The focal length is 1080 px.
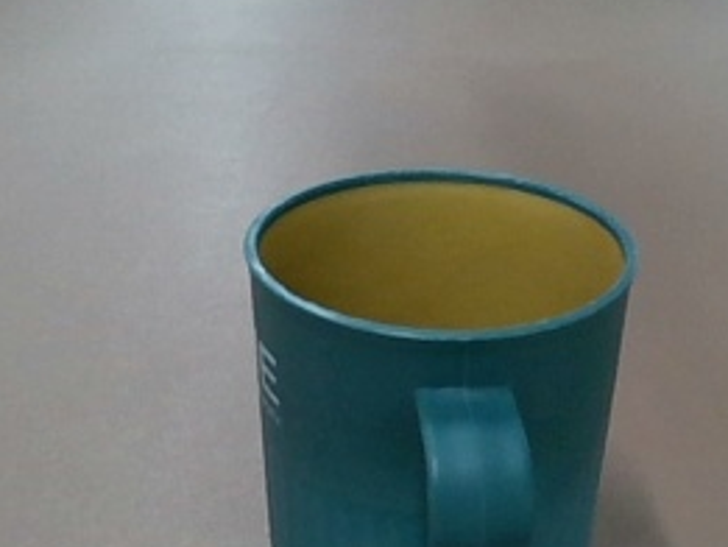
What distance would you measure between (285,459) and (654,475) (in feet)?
0.437

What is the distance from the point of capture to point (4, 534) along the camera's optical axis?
0.931ft

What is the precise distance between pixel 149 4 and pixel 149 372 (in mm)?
550

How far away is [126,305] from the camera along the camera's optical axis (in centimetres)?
40.1

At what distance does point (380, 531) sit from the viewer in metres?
0.211

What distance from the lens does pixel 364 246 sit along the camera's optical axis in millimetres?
256

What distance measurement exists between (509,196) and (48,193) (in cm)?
30.3

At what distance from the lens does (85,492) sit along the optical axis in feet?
0.984

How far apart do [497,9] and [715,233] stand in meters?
0.431

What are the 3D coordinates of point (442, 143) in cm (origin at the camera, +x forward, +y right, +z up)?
(56.9, 4.1, 6.7)

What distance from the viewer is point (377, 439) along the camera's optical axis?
0.201m

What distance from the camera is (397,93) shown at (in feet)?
2.119

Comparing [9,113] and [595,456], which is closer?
[595,456]

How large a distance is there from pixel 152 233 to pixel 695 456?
24.6 centimetres

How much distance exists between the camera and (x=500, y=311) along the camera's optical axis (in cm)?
26.1

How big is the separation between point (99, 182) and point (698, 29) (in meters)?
0.497

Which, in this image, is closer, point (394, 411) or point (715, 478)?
point (394, 411)

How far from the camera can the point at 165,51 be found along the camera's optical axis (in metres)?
0.720

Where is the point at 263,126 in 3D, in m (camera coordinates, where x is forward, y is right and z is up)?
(0.588, -0.053, 0.078)

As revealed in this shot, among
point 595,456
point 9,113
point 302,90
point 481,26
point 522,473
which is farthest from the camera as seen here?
point 481,26

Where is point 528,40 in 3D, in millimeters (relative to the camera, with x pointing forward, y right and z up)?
(771, 117, 164)

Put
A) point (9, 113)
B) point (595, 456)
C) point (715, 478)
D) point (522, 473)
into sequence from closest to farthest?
point (522, 473) < point (595, 456) < point (715, 478) < point (9, 113)
